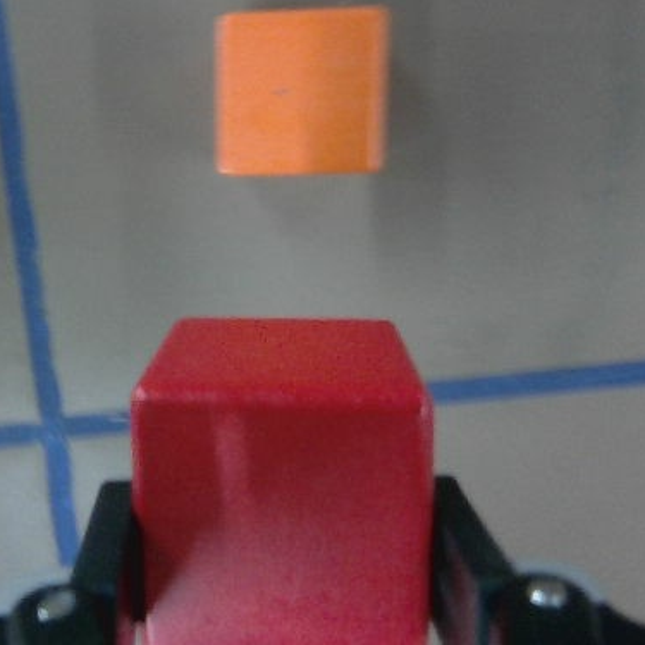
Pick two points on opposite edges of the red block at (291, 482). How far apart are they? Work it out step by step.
True span: about 5.0 cm
Edge pixels: (135, 482), (430, 482)
Span in the image = 430 - 135 = 295 px
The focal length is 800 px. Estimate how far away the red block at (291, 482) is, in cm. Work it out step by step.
Distance = focal length * true span / span in the image = 800 * 5.0 / 295 = 13.6 cm
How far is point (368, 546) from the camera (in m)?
0.133
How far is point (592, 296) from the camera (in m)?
0.292
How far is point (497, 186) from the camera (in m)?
0.289
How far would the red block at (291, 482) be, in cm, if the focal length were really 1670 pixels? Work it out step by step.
Distance = focal length * true span / span in the image = 1670 * 5.0 / 295 = 28.3 cm
